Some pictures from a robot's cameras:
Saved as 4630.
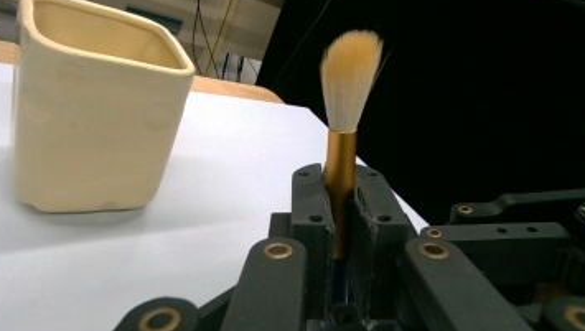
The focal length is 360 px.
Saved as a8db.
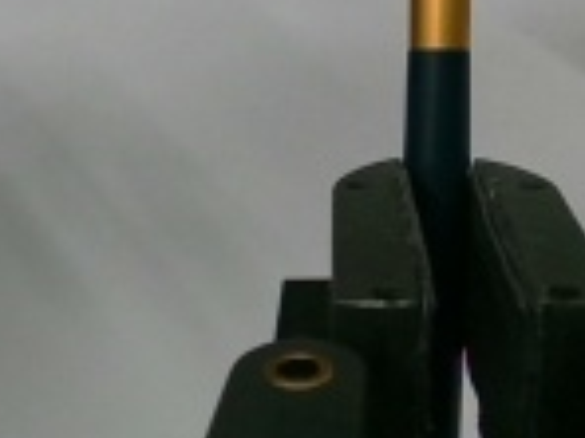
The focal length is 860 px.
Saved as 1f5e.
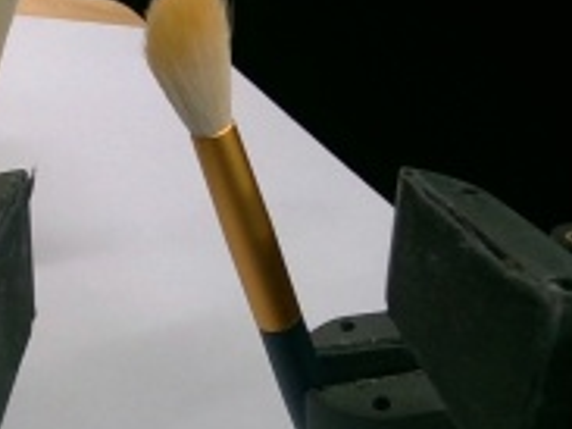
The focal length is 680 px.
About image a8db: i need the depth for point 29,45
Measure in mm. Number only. 313
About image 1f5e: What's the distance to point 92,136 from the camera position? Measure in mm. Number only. 356
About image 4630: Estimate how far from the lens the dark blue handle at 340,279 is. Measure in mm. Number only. 100
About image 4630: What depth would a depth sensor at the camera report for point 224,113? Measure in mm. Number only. 436
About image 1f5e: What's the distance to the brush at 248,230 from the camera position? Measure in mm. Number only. 94
